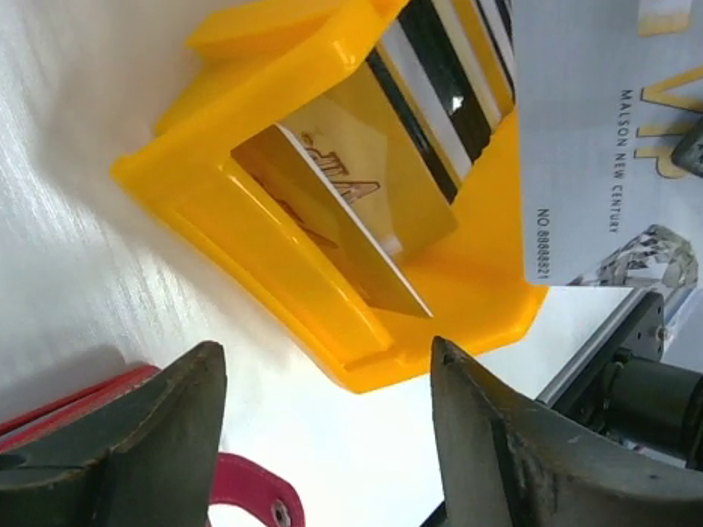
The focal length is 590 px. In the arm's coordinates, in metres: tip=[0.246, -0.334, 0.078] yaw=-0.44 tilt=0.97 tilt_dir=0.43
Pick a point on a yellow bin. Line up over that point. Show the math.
Yellow bin: pixel (336, 23)
Going straight down, the gripper lands at: (193, 310)
Offset right in the picture ~ -0.007 m (measured parallel to the ground, though from here the point appears right of the landing spot)
Offset up in the picture ~ 0.076 m
Picture right, in the arm's axes = (cos(yaw), sin(yaw)) = (cos(-0.44), sin(-0.44)) = (0.905, -0.426)
Picture up, in the arm's axes = (-sin(yaw), cos(yaw)) = (0.426, 0.905)
Move = offset right * picture right + offset up * picture up = -0.007 * (0.905, -0.426) + 0.076 * (0.426, 0.905) = (0.026, 0.072) m
Goal = tip + move = (0.246, -0.334) + (0.026, 0.072) = (0.272, -0.262) m
Distance to move = sqrt(0.026**2 + 0.072**2) = 0.077 m
Lined up to begin with (within 0.02 m)? 0.077 >= 0.02, so no
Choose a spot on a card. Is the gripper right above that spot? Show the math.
Card: pixel (640, 33)
Going straight down, the gripper lands at: (193, 310)
Offset right in the picture ~ 0.028 m
Offset up in the picture ~ 0.072 m
Picture right, in the arm's axes = (cos(yaw), sin(yaw)) = (cos(-0.44), sin(-0.44)) = (0.905, -0.426)
Picture up, in the arm's axes = (-sin(yaw), cos(yaw)) = (0.426, 0.905)
Move = offset right * picture right + offset up * picture up = 0.028 * (0.905, -0.426) + 0.072 * (0.426, 0.905) = (0.056, 0.053) m
Goal = tip + move = (0.246, -0.334) + (0.056, 0.053) = (0.302, -0.281) m
Distance to move = sqrt(0.056**2 + 0.053**2) = 0.077 m
Lined up (within 0.02 m)? 0.077 >= 0.02, so no
